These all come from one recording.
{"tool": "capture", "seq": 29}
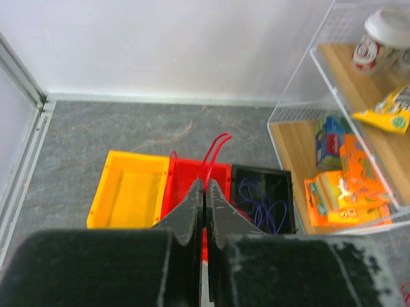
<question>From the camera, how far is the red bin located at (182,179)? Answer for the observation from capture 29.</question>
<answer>around 54.3 cm</answer>
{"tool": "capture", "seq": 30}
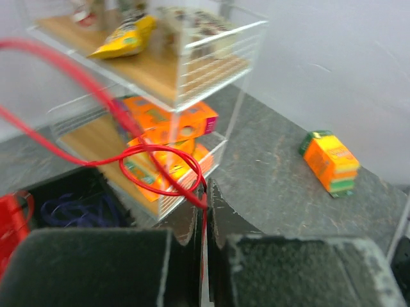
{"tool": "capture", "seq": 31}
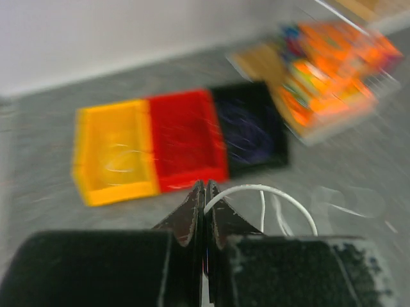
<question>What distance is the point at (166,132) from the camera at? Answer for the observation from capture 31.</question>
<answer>around 50.5 cm</answer>
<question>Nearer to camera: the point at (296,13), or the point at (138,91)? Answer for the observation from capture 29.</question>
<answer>the point at (296,13)</answer>
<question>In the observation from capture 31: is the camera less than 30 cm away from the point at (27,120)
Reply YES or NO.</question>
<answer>NO</answer>
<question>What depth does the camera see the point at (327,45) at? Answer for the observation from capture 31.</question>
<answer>around 43.8 cm</answer>
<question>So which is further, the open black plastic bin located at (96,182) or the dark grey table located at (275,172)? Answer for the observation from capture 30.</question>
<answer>the dark grey table</answer>
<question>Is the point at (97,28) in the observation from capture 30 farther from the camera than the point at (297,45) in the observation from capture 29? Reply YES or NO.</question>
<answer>NO</answer>
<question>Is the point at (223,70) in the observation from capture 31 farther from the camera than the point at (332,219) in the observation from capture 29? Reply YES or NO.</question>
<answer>YES</answer>
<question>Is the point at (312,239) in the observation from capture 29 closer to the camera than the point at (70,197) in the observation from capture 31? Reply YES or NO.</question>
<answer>YES</answer>
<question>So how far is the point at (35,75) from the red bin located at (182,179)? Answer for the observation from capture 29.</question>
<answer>around 44.1 cm</answer>
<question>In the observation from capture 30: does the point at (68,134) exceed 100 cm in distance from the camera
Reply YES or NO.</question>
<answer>NO</answer>
